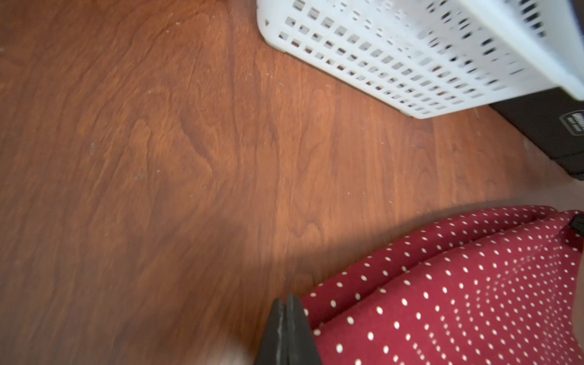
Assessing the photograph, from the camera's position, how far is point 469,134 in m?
0.268

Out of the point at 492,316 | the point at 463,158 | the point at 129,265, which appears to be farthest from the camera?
the point at 463,158

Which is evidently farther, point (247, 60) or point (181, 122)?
point (247, 60)

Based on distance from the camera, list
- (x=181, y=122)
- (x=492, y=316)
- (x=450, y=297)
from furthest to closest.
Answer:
(x=492, y=316) > (x=450, y=297) > (x=181, y=122)

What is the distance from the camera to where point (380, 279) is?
0.144 metres

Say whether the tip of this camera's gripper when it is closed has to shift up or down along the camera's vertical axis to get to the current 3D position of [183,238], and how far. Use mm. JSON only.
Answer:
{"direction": "up", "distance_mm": 22}

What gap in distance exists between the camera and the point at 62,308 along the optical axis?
0.093 metres

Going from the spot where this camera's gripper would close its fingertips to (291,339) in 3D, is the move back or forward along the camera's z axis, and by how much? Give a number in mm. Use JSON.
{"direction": "back", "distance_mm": 28}

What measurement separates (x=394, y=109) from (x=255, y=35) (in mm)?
154

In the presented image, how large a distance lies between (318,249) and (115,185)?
0.128 m

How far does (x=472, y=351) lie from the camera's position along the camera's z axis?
0.170 m

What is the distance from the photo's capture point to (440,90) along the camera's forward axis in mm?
165

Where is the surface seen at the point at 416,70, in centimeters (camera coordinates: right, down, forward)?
(9.4, -7.9, 15.0)

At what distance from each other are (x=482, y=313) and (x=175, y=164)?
0.277 metres

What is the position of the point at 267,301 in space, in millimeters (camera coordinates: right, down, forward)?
(-13, 68, 127)

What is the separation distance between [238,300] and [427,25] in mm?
186

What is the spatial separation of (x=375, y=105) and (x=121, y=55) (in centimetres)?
20.6

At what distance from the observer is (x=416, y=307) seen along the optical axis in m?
0.135

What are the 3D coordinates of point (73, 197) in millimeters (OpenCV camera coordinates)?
(-108, 6, 103)

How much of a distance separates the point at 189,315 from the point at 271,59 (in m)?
0.177

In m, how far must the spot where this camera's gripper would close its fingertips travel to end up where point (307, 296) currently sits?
0.037

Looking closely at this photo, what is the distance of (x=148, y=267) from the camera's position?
10.8cm

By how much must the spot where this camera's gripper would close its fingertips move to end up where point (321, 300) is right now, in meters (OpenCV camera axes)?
(0.020, 0.017, 0.031)

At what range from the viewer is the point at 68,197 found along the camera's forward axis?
10.2 centimetres

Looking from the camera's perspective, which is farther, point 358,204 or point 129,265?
point 358,204

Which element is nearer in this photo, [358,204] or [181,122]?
[181,122]

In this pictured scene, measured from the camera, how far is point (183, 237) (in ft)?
0.384
